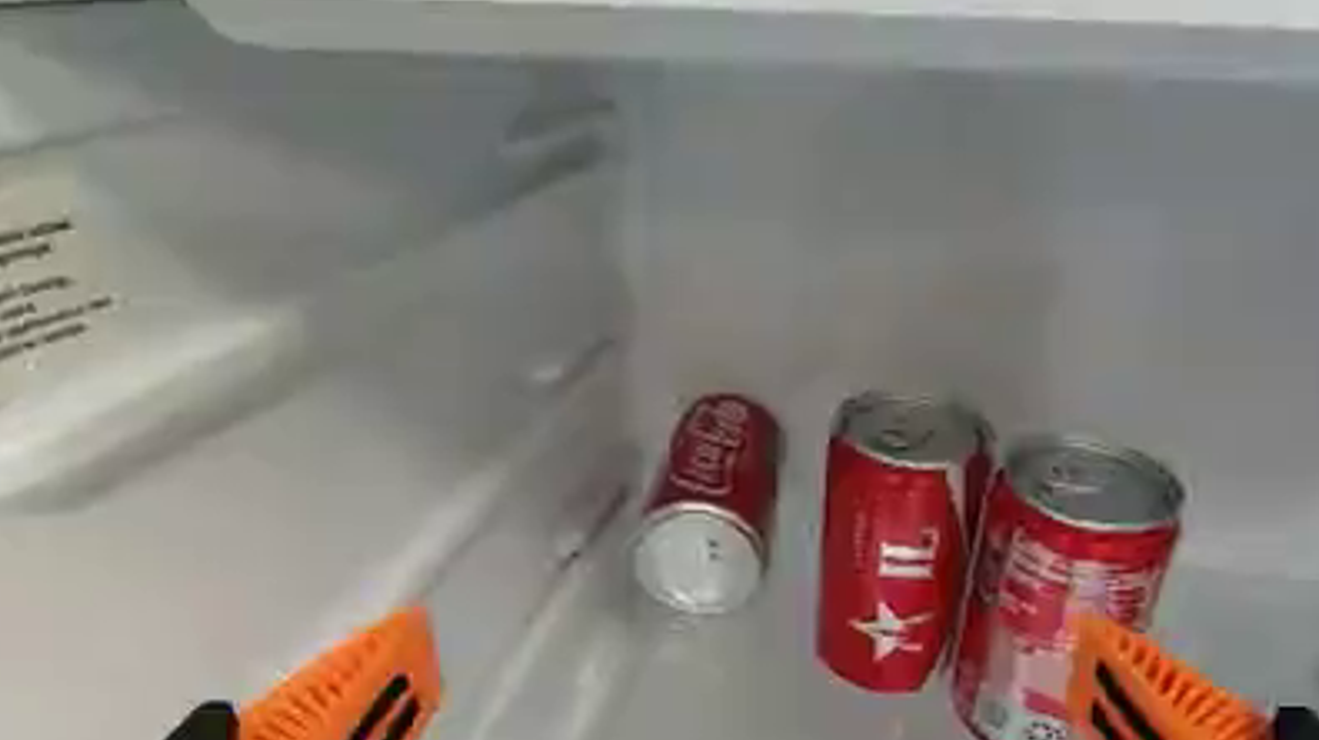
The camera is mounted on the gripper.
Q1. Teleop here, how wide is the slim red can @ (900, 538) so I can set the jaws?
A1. About 5.0 cm

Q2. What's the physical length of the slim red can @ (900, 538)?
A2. About 10.8 cm

